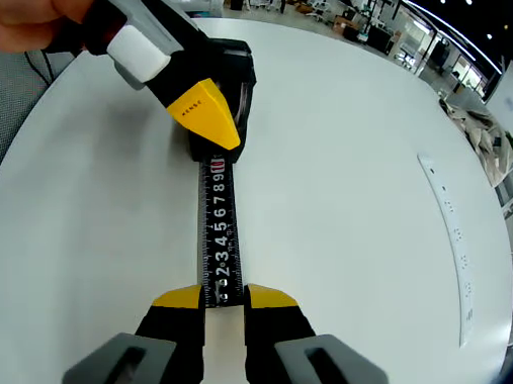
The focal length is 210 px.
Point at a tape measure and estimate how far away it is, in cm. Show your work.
Pixel: (219, 232)
Edges: (200, 232), (236, 229)
Apparent size = √((236 - 200)² + (232 - 229)²) = 36 px
Actual size ≈ 2.3 cm
Depth = focal length × actual size / apparent size = 210 × 2.3 / 36 = 13.4 cm
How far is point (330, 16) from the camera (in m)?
3.138
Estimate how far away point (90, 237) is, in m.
0.132
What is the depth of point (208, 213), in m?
0.141
